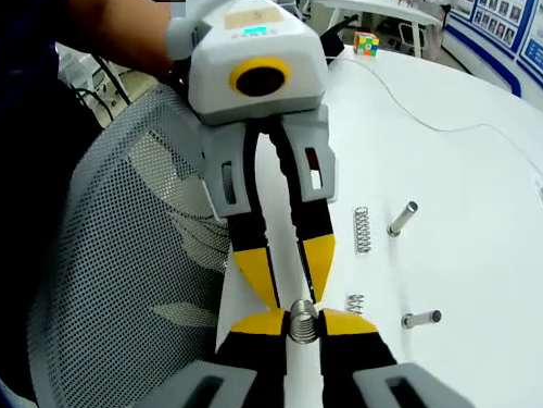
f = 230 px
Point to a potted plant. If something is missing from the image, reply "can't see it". can't see it
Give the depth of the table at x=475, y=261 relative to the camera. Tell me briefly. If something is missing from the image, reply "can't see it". It's roughly 7.7 inches from the lens.
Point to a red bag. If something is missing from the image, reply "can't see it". can't see it
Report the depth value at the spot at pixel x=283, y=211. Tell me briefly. Its depth is about 10.6 inches.
